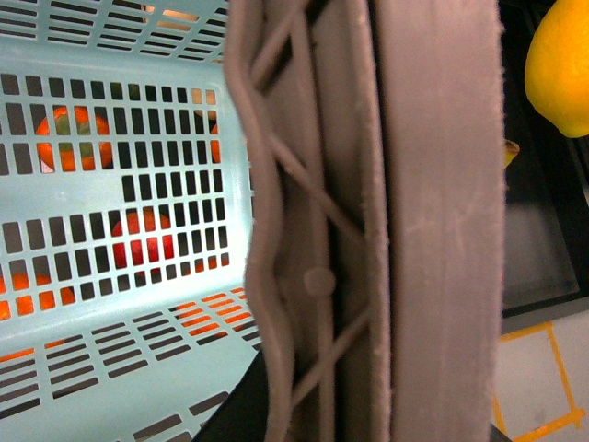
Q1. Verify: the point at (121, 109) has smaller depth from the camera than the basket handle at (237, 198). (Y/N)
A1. Y.

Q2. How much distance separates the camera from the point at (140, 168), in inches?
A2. Close to 11.6 inches.

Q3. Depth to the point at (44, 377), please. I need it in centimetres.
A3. Maybe 22.4 centimetres.

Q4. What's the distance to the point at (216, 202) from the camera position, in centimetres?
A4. Estimated at 32.8 centimetres.

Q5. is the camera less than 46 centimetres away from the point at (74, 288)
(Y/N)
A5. Y.

